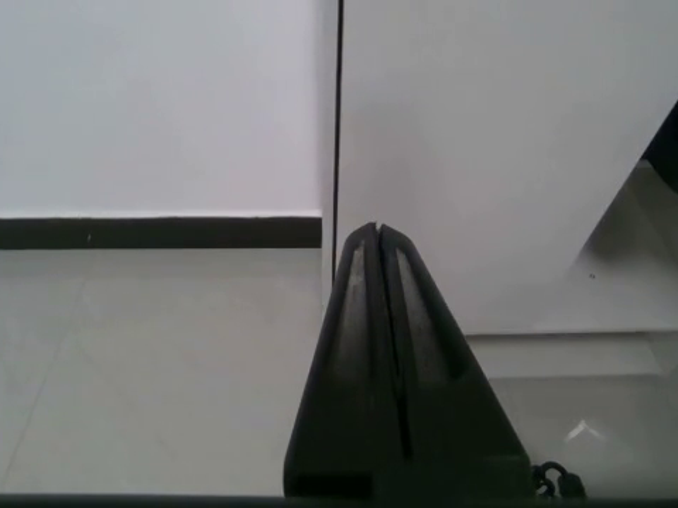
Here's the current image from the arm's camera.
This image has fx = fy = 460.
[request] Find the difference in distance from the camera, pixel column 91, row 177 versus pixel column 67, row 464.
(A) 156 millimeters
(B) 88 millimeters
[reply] (B) 88 millimeters
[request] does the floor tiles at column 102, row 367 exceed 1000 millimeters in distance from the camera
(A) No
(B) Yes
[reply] (A) No
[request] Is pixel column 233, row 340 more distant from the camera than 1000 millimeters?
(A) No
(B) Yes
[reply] (A) No
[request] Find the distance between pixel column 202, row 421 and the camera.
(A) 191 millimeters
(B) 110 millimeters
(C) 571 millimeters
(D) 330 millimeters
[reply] (C) 571 millimeters
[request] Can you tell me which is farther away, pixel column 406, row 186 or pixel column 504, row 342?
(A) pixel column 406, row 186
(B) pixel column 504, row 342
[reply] (B) pixel column 504, row 342
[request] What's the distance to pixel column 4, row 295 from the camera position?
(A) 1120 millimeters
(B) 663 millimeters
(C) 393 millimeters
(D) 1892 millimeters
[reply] (B) 663 millimeters
